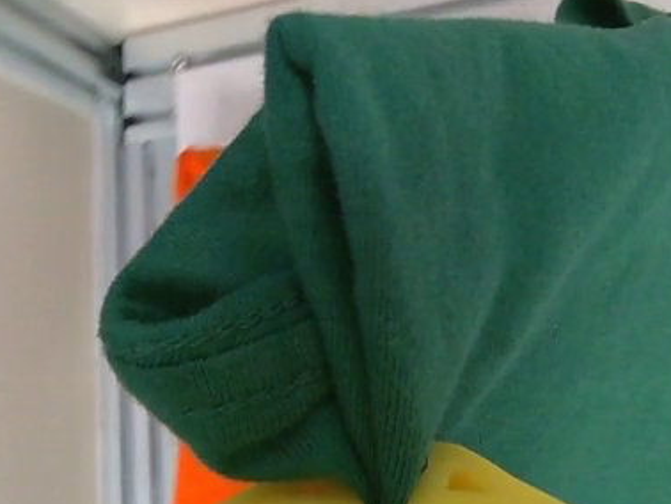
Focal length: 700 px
Work out how far pixel (9, 391) is from the camera's viewpoint. Answer in m. Tell me briefly.
=> About 0.37 metres.
Distance of pixel (428, 300) relative to pixel (169, 259), in m? Tell me briefly.
=> It comes to 0.03 metres.
How far is pixel (36, 23) to pixel (158, 256), in m? Tell me briefly.
=> Around 0.37 metres, point to point.
Tell me the distance from the viewpoint to pixel (158, 256). Answer in m. Tell me briefly.
=> It's 0.08 metres away.
Find the depth of pixel (169, 259). Answer in m. Tell me briefly.
=> About 0.08 metres.
does pixel (428, 300) sit further than 0.05 metres away from the lens
True or false?
=> true
How far is pixel (384, 187) to pixel (34, 453), in m? Tell me briefly.
=> roughly 0.37 metres
Quick one: pixel (384, 187) or pixel (36, 23), which is farther out from the camera? Tell me briefly.
=> Farther: pixel (36, 23)
